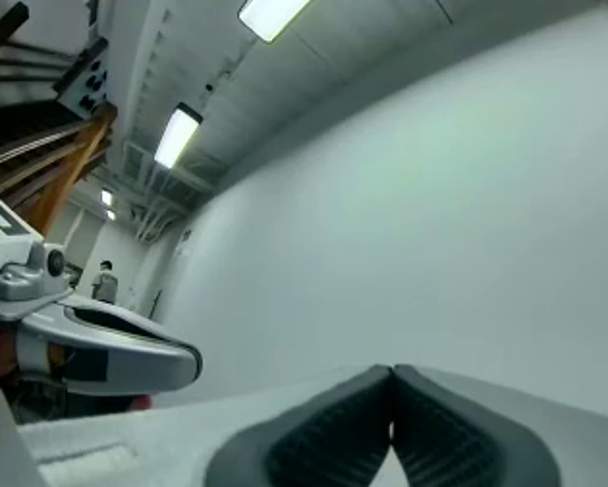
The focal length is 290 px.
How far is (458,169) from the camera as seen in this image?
638mm

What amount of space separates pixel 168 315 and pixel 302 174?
5.959 feet

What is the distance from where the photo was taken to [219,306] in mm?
1585

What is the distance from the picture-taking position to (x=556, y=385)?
299mm

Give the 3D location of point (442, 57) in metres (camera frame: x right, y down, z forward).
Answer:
(0.521, -0.762, 0.945)

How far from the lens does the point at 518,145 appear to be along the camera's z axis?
512mm

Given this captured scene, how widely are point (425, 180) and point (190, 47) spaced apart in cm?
199.4

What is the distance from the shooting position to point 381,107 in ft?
3.73

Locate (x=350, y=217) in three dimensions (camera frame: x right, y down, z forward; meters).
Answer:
(0.148, -0.085, 0.944)

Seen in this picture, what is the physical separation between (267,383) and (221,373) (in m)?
0.40

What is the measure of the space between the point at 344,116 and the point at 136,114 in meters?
2.65

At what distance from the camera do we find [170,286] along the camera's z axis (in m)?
2.94

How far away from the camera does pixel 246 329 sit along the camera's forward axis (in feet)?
3.96

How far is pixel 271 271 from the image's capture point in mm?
1246

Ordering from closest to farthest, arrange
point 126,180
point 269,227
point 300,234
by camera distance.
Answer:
point 300,234, point 269,227, point 126,180

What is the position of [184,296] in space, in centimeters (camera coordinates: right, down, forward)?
(-93.8, 41.1, 232.5)

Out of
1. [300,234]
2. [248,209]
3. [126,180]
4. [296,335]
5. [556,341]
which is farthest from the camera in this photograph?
[126,180]

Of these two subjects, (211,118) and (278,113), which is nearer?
(278,113)

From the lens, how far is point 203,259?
89.84 inches

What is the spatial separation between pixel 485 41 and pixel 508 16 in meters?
0.17

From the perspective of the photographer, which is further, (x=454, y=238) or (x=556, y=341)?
(x=454, y=238)

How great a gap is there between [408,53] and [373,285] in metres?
1.21

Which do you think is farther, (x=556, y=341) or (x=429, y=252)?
(x=429, y=252)
